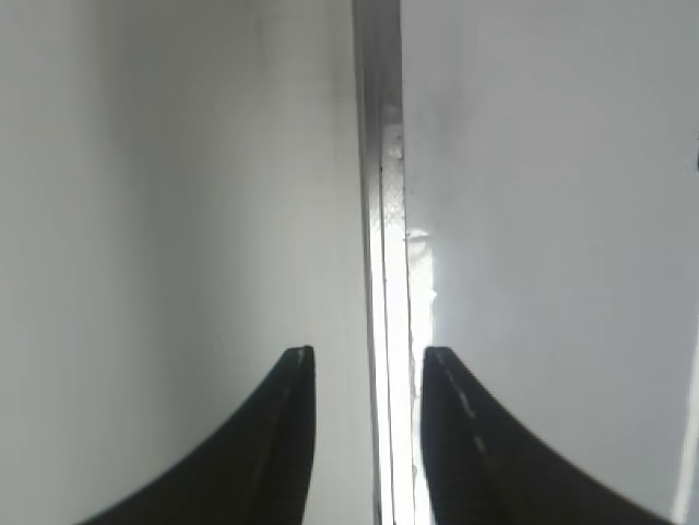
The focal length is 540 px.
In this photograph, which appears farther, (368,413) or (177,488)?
(368,413)

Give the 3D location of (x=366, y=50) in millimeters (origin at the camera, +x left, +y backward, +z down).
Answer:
(-7, -234, -84)

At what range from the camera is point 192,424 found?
0.875ft

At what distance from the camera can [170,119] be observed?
0.24m

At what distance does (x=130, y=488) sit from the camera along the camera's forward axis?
0.894 ft

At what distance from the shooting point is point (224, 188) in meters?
0.24

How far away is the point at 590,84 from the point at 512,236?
7.4 centimetres

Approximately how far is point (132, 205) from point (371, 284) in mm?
115

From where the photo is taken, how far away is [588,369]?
268 millimetres

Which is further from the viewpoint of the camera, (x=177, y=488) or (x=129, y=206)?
(x=129, y=206)

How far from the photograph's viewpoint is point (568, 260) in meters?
0.26

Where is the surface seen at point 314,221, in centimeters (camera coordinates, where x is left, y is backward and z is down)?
(1.6, -24.9, -1.1)

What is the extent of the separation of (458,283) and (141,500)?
0.21m

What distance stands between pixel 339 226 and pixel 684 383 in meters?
0.19

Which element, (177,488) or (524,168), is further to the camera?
(524,168)

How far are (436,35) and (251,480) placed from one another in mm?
209

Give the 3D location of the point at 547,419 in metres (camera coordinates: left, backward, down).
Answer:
(-0.100, -0.273, 0.088)

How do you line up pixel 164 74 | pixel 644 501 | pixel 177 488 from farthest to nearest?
1. pixel 644 501
2. pixel 164 74
3. pixel 177 488

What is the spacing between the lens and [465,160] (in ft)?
0.80

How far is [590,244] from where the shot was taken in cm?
25.4

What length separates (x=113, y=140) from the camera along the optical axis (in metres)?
0.24

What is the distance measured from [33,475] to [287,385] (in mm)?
242

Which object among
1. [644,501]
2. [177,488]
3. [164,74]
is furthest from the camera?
[644,501]
